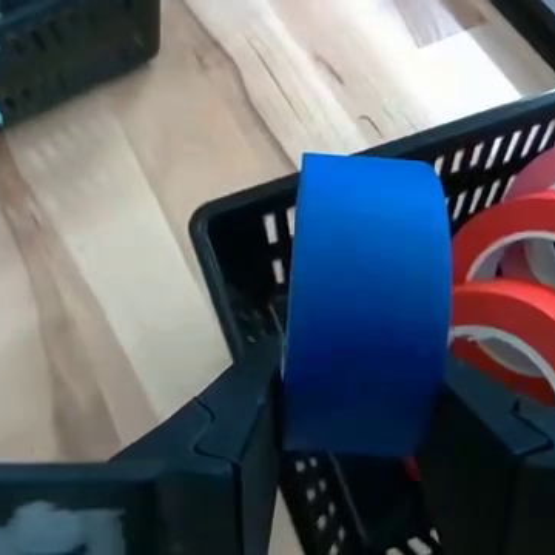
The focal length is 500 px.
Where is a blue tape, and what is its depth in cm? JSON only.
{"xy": [370, 279], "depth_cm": 7.9}
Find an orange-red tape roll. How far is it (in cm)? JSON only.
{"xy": [511, 310], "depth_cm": 12.1}
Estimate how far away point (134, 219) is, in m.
0.193
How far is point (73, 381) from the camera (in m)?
0.169
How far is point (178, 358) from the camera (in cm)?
17.3
